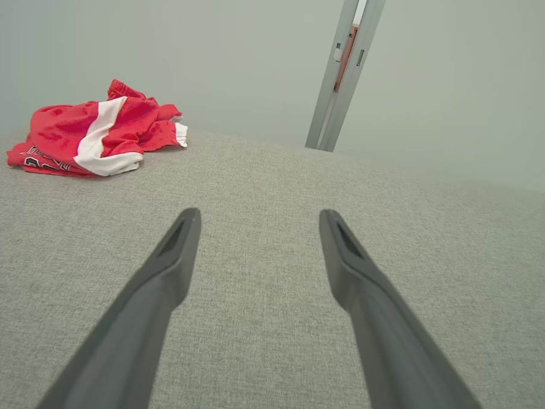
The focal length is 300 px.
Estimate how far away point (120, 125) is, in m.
0.372
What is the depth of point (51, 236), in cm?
23.4
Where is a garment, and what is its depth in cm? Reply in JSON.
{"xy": [90, 138], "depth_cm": 33.0}
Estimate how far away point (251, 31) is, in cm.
65.4
